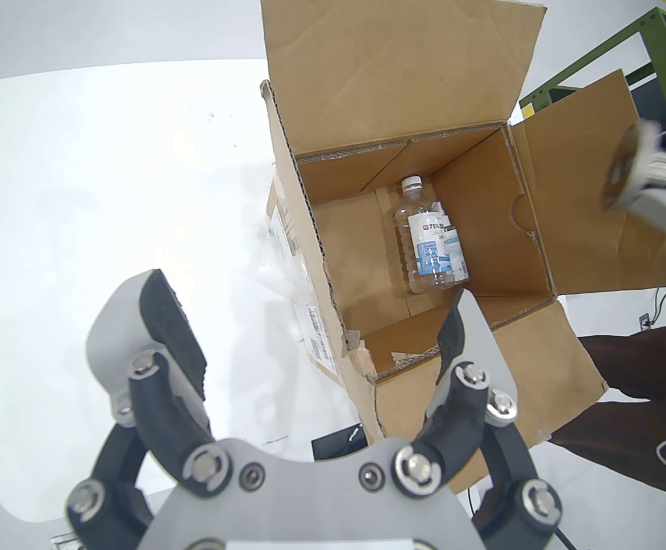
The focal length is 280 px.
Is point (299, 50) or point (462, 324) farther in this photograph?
point (299, 50)

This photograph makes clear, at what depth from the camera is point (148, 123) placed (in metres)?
0.376

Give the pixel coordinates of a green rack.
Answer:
[663,52]

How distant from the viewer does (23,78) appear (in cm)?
32.5

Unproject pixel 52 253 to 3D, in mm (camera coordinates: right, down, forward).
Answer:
(-363, -28, 326)

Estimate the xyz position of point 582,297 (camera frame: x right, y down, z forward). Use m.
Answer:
(1.341, 0.122, 1.519)

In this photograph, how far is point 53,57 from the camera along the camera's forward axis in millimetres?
859

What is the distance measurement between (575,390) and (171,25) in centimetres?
159.1

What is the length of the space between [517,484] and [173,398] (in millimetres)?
91

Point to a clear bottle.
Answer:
(425, 248)

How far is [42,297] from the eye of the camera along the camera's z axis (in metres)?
0.319

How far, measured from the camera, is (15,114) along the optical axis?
1.052 feet

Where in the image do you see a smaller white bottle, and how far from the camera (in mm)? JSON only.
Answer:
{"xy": [453, 248], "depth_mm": 464}

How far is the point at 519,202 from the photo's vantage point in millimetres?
376

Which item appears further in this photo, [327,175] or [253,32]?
[253,32]

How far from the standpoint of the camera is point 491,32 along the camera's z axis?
0.895ft

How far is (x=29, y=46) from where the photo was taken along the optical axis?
0.832 meters

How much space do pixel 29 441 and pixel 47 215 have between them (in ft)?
0.953

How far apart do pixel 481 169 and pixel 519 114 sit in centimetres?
32.8

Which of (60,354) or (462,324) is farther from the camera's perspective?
(60,354)
